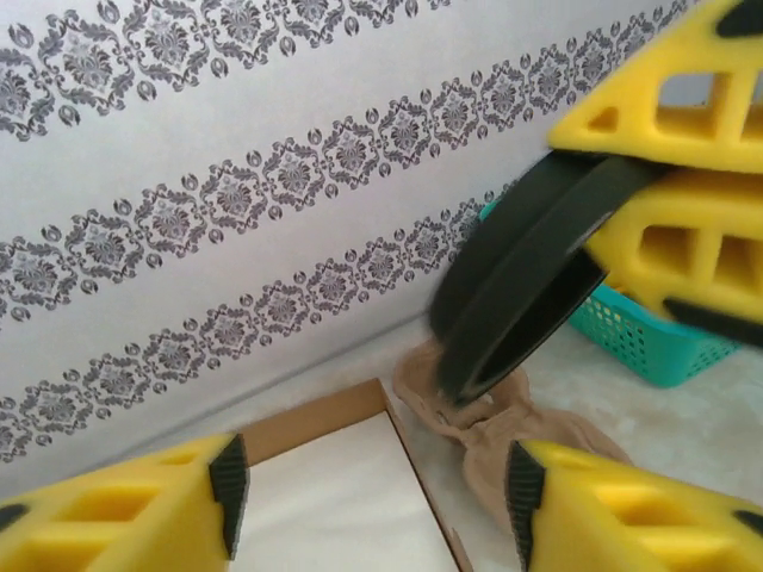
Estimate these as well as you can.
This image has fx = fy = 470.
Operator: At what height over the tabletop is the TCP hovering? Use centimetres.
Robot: 25.3 cm
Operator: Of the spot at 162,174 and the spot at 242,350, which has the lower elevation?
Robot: The spot at 242,350
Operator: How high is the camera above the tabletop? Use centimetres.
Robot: 33.2 cm
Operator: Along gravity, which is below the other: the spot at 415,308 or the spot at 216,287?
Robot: The spot at 415,308
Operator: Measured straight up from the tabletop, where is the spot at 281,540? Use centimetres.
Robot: 0.0 cm
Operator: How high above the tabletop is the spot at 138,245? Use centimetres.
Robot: 17.9 cm
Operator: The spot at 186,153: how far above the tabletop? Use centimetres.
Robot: 24.4 cm
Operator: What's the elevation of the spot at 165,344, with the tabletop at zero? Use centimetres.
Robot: 7.3 cm
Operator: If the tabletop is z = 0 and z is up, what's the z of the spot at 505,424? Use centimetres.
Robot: 3.5 cm
